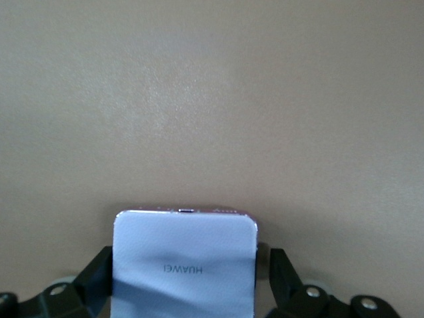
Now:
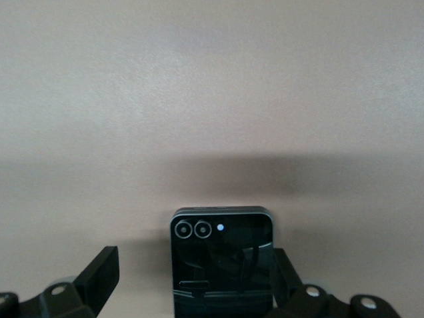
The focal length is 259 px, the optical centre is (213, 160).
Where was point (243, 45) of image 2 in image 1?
[303, 97]
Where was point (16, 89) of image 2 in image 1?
[25, 38]
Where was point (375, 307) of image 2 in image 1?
on the gripper
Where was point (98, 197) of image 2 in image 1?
[66, 203]
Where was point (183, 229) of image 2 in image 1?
moved
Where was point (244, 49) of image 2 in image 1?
[303, 101]
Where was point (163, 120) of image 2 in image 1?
[184, 142]
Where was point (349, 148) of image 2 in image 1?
[378, 252]
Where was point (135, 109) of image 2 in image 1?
[156, 116]
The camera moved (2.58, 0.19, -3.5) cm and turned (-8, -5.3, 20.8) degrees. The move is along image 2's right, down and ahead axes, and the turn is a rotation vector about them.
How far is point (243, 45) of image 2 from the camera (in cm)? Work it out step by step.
In image 1: (303, 97)
Lens distortion: small
Corrected for the turn = (303, 97) rotated by (8, 5.3, -20.8) degrees = (298, 19)
Disparity in x = 298 - 243 = 55 px
Pixels from centre = 298 - 213 = 85 px
Depth = (focal length * move right - pixels from centre * move ahead) / disparity = (259 * 2.58 - 85 * (-3.5)) / 55 = (668.22 - (-297.5)) / 55 = 965.72 / 55 = 17.6 cm
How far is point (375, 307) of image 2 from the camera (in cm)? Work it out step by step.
In image 1: it moves with the camera, so can't triangulate
Depth ≈ 9.4 cm
